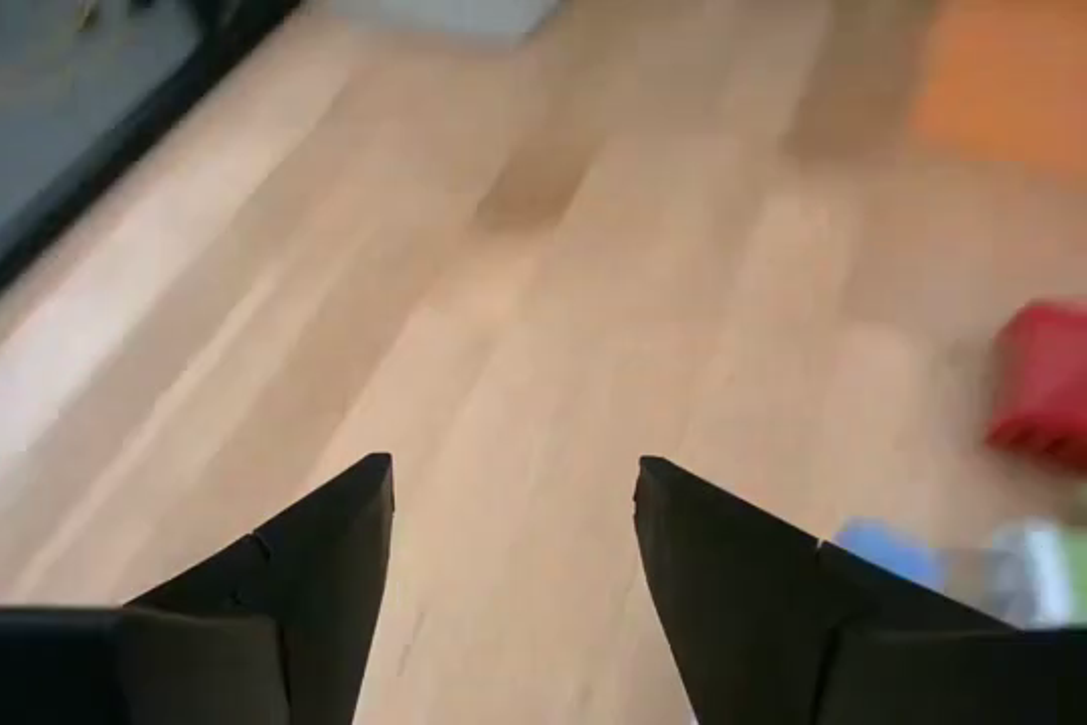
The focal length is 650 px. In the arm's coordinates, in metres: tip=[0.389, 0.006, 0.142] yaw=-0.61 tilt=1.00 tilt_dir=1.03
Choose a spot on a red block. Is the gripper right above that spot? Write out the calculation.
Red block: at (1041, 405)
Where the gripper would land: (529, 677)
Error right in the image ~ 0.187 m
Error up in the image ~ 0.077 m
Image right, in the arm's axes = (cos(yaw), sin(yaw)) = (cos(-0.61), sin(-0.61)) = (0.820, -0.573)
Image up, in the arm's axes = (-sin(yaw), cos(yaw)) = (0.573, 0.820)
Move = error right * image right + error up * image up = 0.187 * (0.820, -0.573) + 0.077 * (0.573, 0.820) = (0.197, -0.044) m
Goal = tip + move = (0.389, 0.006) + (0.197, -0.044) = (0.586, -0.038) m
Distance to move = sqrt(0.197**2 + (-0.044)**2) = 0.202 m
Lined up (within 0.02 m)? 0.202 >= 0.02, so no
